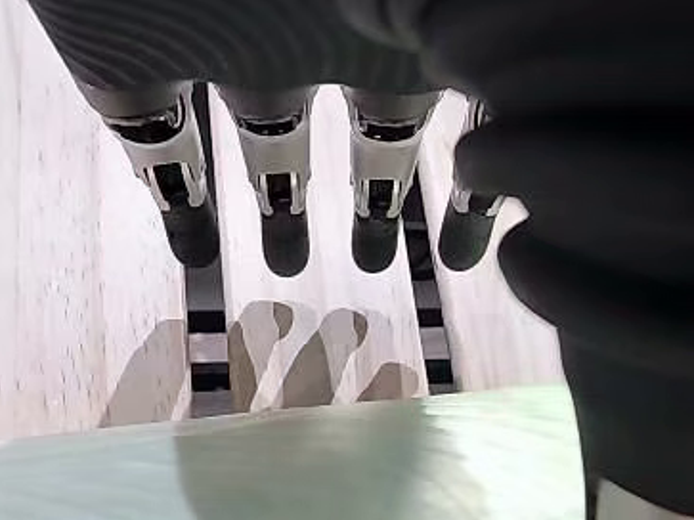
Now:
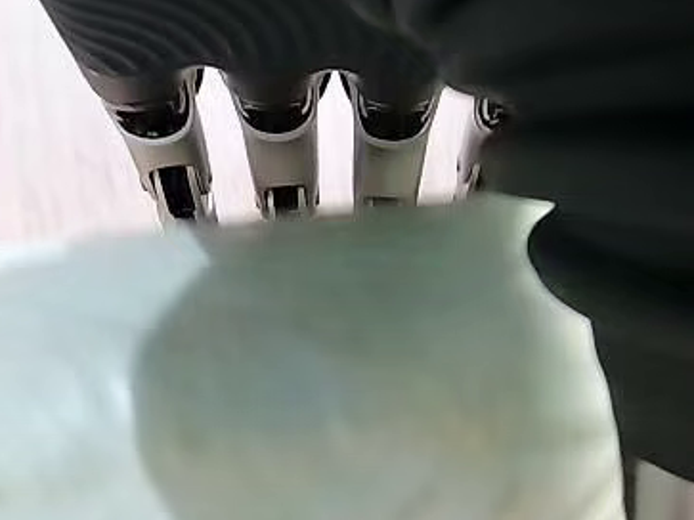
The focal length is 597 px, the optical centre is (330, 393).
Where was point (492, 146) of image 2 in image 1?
on the gripper
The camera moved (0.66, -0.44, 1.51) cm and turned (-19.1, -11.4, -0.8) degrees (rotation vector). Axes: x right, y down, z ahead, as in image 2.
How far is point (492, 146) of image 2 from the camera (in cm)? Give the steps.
Same point in image 1: it moves with the camera, so can't triangulate
Estimated depth ~ 6.2 cm
